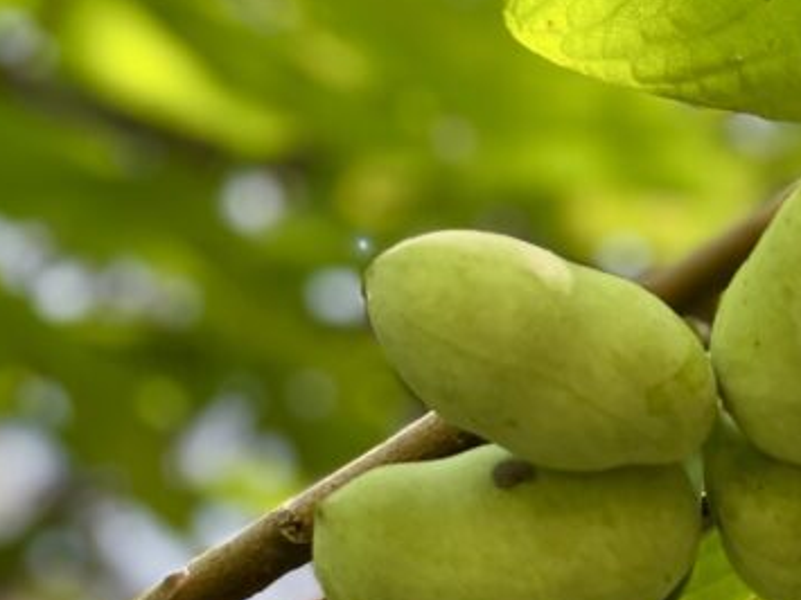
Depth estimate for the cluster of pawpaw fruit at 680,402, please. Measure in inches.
Depth: 26.2 inches.
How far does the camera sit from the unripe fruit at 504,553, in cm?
The camera is 66.6 centimeters from the unripe fruit at 504,553.
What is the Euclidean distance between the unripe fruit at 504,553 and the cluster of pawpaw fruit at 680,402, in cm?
It's about 4.4 centimeters.
